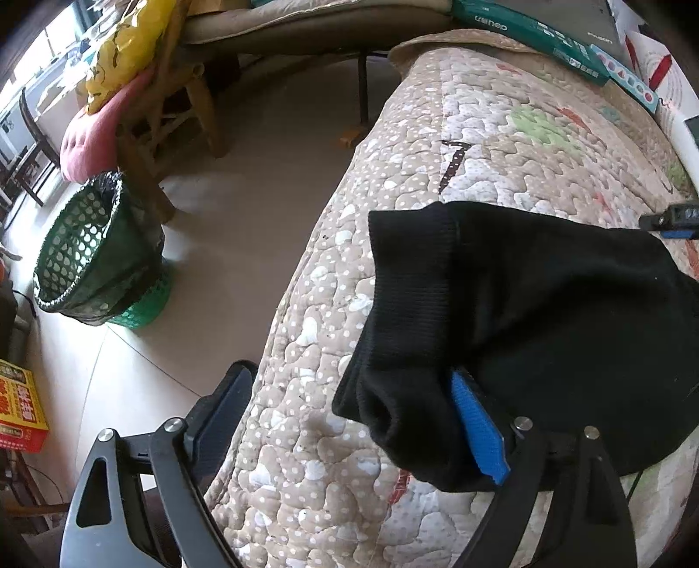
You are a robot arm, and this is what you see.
Locate the black pants and estimate the distance from the camera (mm).
Answer: (545, 315), 106 millimeters
From this vantage point, how far off is the quilted patterned cover at (437, 153)?
Answer: About 173 millimeters from the camera.
